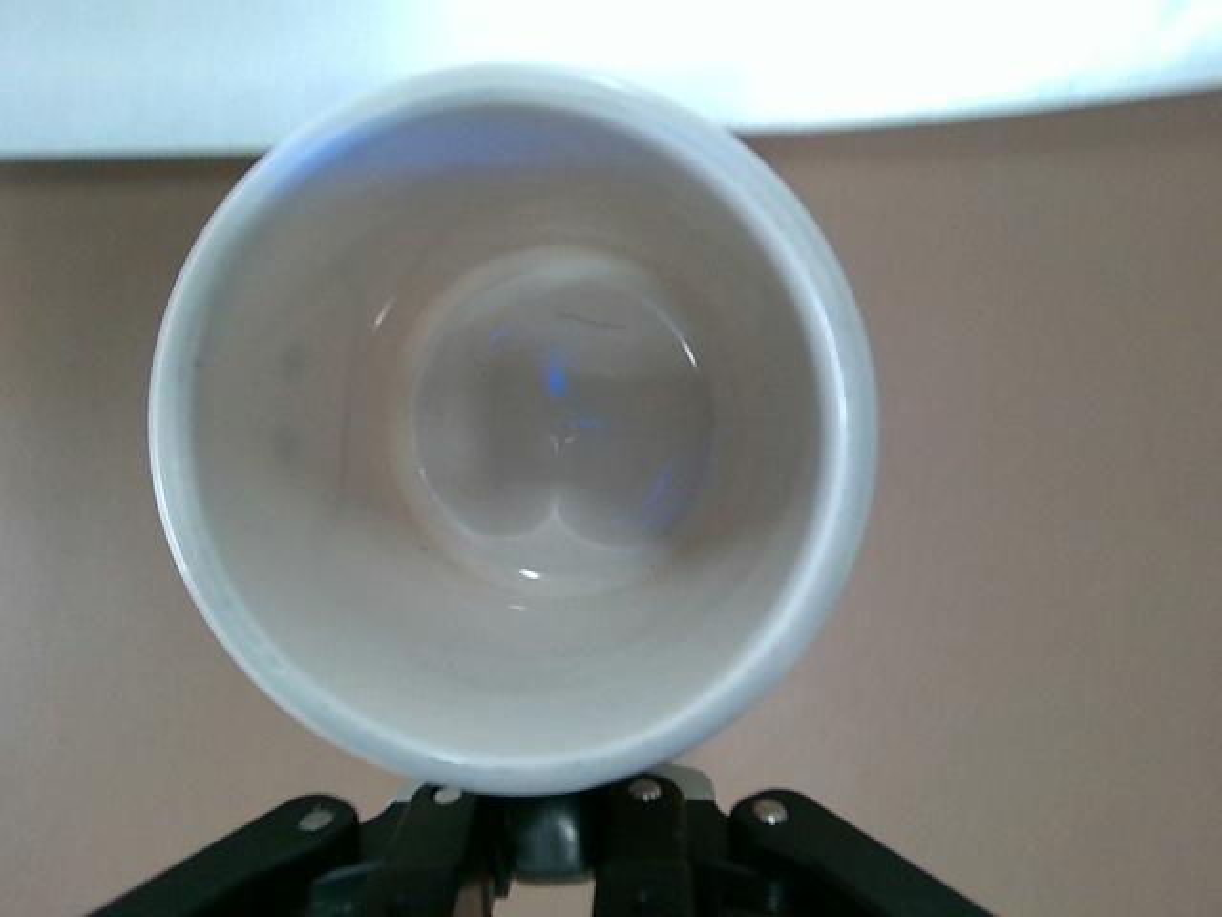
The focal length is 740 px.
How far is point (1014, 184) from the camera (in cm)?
22.0
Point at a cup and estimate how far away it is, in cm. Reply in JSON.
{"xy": [510, 405], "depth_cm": 17.8}
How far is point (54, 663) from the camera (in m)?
0.248
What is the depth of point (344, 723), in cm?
9.8
